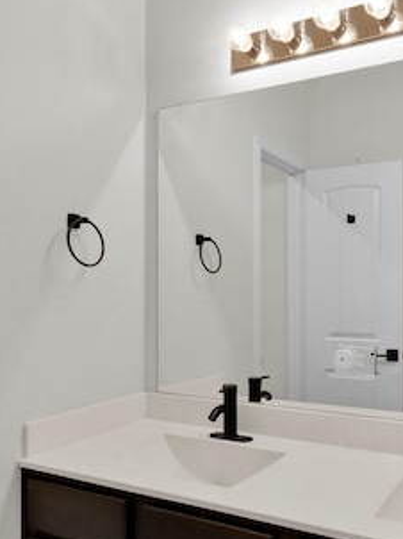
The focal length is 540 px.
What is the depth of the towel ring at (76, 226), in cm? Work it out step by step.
Edge pixels: (85, 216), (85, 268)
Real span: about 16.4 cm
Span in the image = 268 - 216 = 52 px
Depth = focal length * real span / span in the image = 540 * 16.4 / 52 = 170.3 cm
